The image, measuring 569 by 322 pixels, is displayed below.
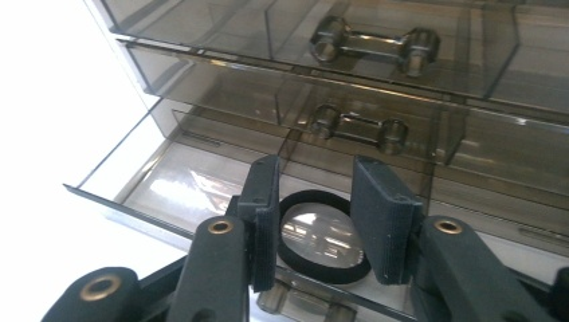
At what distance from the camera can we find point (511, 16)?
0.231ft

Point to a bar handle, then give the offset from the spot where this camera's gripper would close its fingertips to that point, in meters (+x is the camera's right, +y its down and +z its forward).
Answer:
[372,40], offset (0.017, -0.041, -0.029)

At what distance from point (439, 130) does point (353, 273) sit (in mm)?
65

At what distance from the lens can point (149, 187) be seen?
16.0 centimetres

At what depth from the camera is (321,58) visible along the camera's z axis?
0.086m

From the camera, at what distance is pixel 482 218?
140 mm

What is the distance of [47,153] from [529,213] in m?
0.273

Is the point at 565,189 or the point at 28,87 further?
the point at 28,87

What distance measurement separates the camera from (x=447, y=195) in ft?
0.483

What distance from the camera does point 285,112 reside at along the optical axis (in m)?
0.124

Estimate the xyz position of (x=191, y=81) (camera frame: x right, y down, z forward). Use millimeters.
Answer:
(-42, -36, 133)

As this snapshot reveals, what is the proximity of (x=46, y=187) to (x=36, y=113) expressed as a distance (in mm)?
77

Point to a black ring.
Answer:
(320, 275)

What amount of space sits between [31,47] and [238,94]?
0.876 ft

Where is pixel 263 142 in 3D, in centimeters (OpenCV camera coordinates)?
(-1.2, -1.0, 17.0)

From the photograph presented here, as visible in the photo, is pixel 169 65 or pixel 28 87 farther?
pixel 28 87

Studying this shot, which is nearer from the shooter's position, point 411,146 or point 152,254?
point 411,146

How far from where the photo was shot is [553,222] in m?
0.135

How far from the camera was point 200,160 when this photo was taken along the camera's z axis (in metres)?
0.169
